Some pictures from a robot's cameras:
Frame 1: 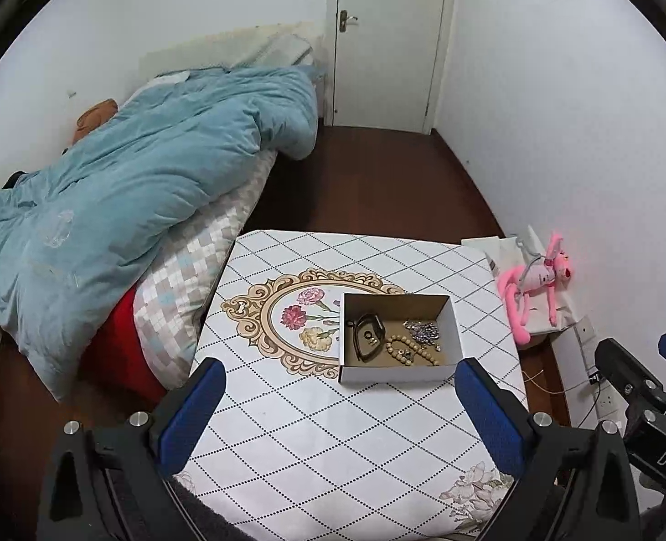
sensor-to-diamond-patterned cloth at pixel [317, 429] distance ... 35.4 cm
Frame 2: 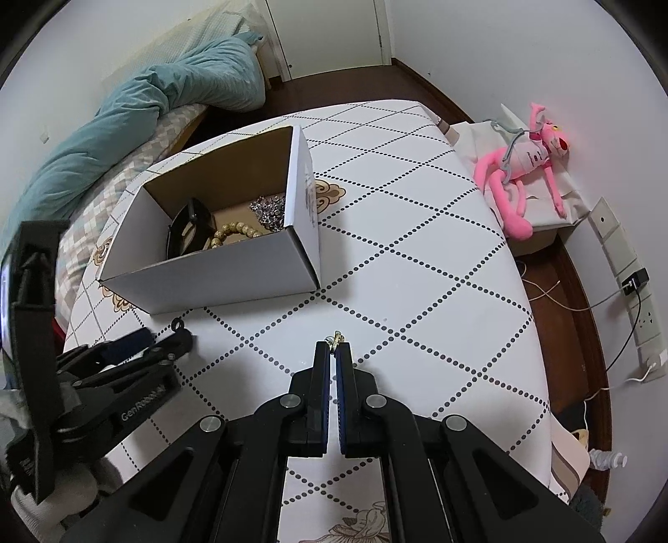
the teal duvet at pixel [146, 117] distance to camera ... 42.2 cm
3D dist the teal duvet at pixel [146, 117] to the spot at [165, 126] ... 12.3 cm
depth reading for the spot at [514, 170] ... 50.2 cm
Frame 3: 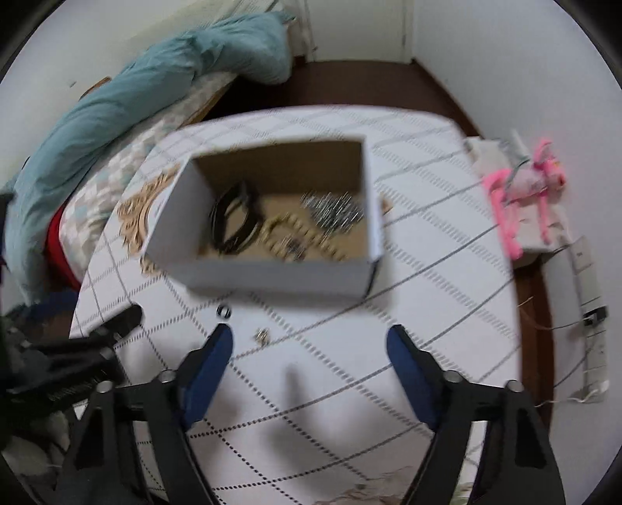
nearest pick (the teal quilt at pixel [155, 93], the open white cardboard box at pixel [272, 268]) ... the open white cardboard box
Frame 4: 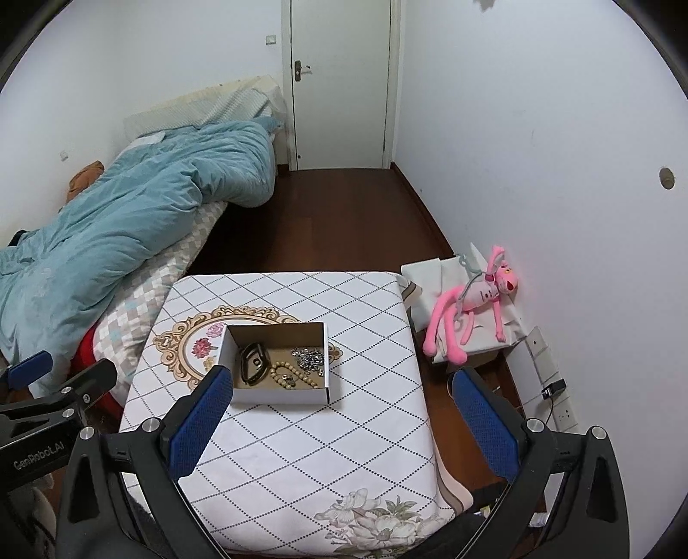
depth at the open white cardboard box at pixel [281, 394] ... 36.7 cm
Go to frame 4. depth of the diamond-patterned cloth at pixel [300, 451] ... 35.5 cm
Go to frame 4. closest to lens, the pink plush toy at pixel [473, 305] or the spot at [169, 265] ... the spot at [169, 265]
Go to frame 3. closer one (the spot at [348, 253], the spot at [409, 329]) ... the spot at [409, 329]
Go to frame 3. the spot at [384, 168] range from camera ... 26.2 cm
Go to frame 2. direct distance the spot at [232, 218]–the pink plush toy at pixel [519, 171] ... 68.8 cm
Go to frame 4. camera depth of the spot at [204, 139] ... 129.7 cm
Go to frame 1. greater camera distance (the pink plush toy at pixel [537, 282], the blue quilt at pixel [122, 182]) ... the pink plush toy
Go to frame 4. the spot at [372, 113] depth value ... 189.1 cm
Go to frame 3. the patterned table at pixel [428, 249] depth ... 21.0 cm
